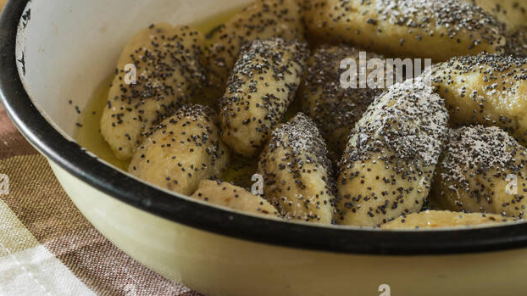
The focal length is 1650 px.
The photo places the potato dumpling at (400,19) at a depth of 22 inches.
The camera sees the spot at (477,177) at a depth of 19 inches.
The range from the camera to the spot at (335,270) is 17 inches.
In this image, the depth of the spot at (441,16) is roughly 22 inches.
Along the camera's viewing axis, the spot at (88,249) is 19 inches out.
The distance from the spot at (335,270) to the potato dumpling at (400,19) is 5 inches.
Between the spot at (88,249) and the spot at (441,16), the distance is 6 inches.
